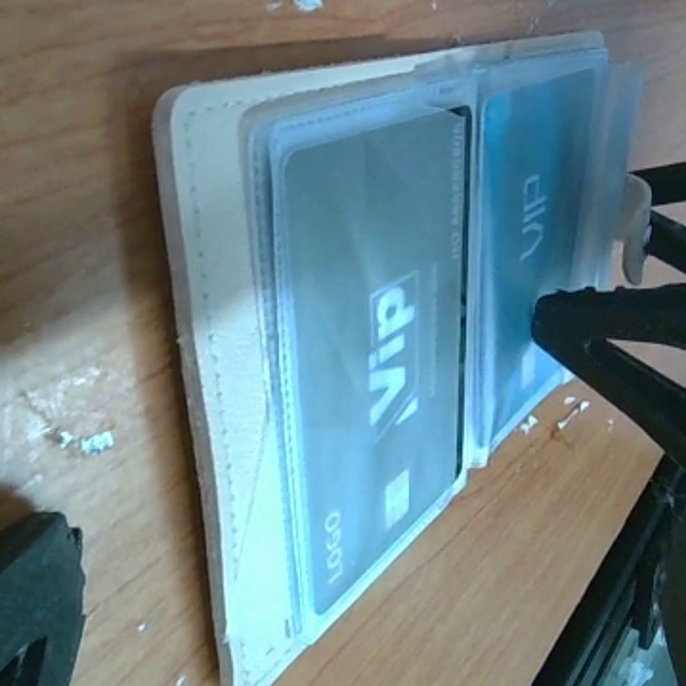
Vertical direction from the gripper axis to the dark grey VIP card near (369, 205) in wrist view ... up
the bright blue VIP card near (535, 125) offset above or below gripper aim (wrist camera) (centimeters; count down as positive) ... -3.3
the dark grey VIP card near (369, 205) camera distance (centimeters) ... 12.4
